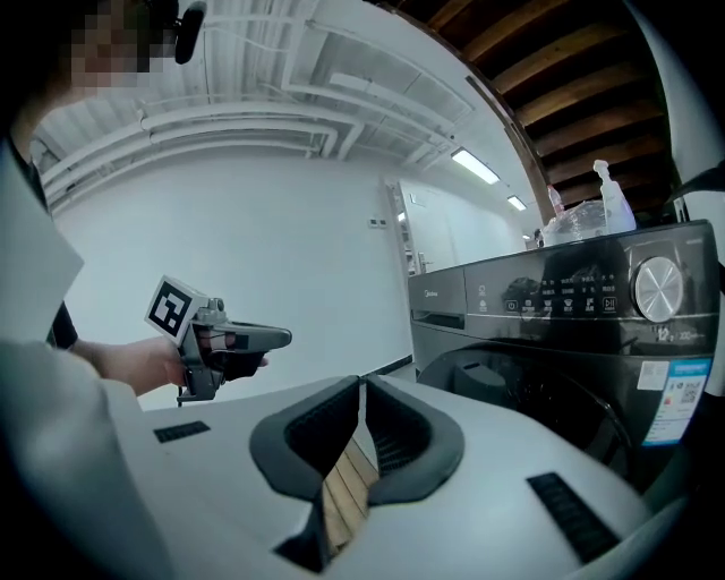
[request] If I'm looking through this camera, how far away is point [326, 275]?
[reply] Approximately 1386 mm.
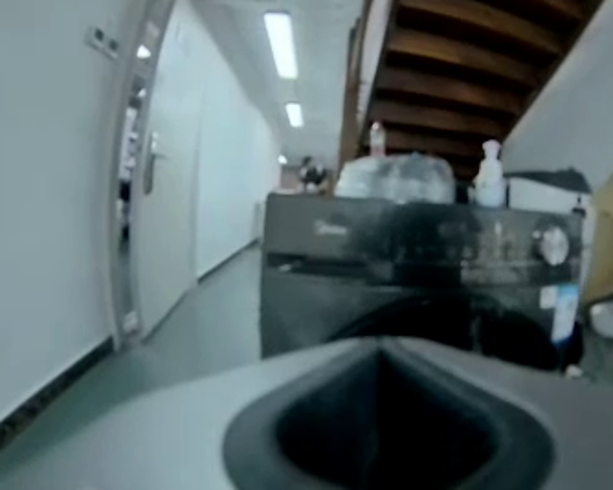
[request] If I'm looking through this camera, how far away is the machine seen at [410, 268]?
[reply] Approximately 393 mm.
